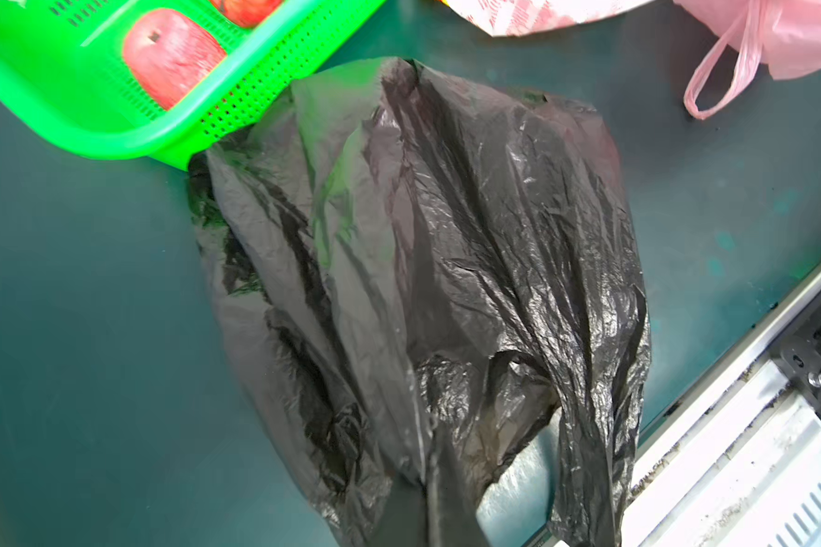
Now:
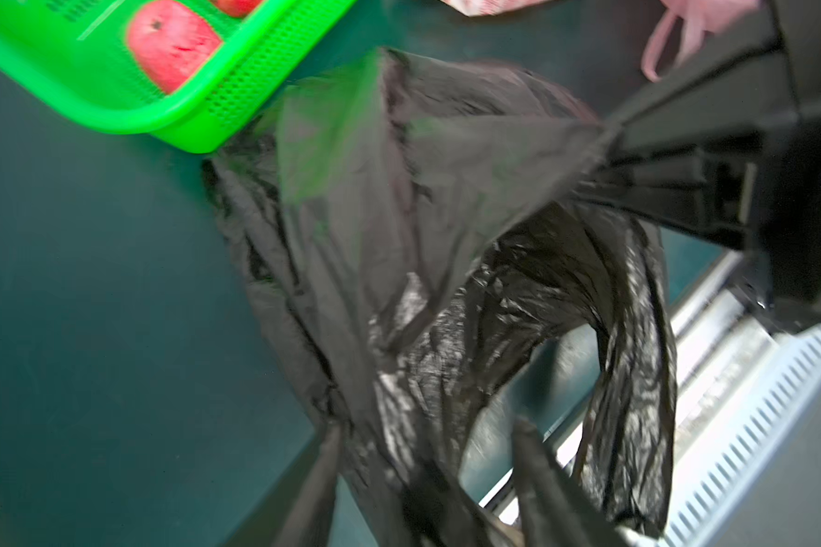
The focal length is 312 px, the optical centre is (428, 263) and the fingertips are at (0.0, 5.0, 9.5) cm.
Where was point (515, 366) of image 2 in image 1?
[531, 430]
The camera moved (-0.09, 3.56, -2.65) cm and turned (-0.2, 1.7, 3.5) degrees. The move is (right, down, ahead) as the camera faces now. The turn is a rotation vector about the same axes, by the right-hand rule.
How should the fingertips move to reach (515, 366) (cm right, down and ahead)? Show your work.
In image 1: (531, 430)
Lens distortion: small
Without the rotation = (531, 430) rotated by (0.2, -1.7, -3.5) degrees = (530, 421)
Disparity in y = 421 − 366 = 55 px
Pixels from centre = 421 − 263 = 158 px
Depth = (focal length × move down − pixels from centre × move ahead) ÷ disparity = (312 × 3.56 − 158 × (-2.65)) ÷ 55 = (1110.72 − (-418.7)) ÷ 55 = 1529.42 ÷ 55 = 27.8 cm
Right of the camera ≈ 7.8 cm
Down from the camera ≈ 8.6 cm
From the fingertips = (right, down, depth) − fingertips = (7.8, 8.6, 27.8) − (0.0, 5.0, 9.5) = (7.8, 3.6, 18.3) cm
Would the fingertips close on that exact spot? no
